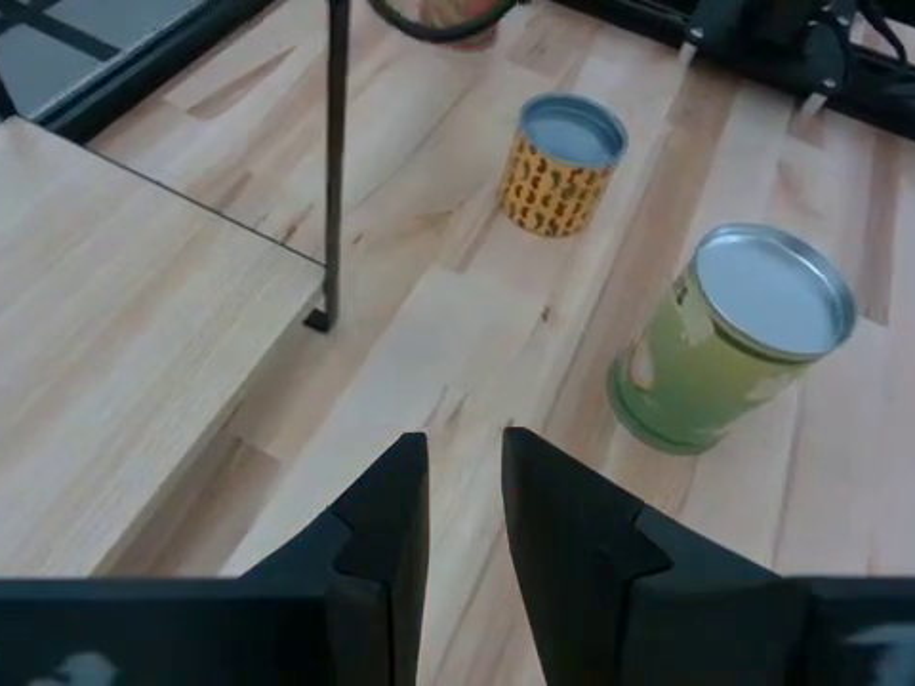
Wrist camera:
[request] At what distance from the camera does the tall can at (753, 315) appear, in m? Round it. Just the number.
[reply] 0.24
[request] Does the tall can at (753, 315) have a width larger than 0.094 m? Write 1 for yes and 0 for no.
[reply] 0
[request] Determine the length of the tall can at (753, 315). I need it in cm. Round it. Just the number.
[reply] 12
